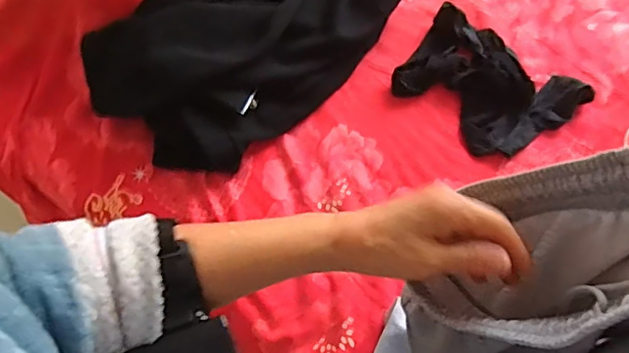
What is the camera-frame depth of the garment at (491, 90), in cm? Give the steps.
Edges: (424, 36), (570, 121)
Physical size across the view ≈ 30.6 cm
Size in pixels = √((570 - 424)² + (121 - 36)²) = 169 px
Focal length ≈ 550 px
Depth = focal length · physical size / size in pixels = 550 · 30.6 / 169 = 99.6 cm
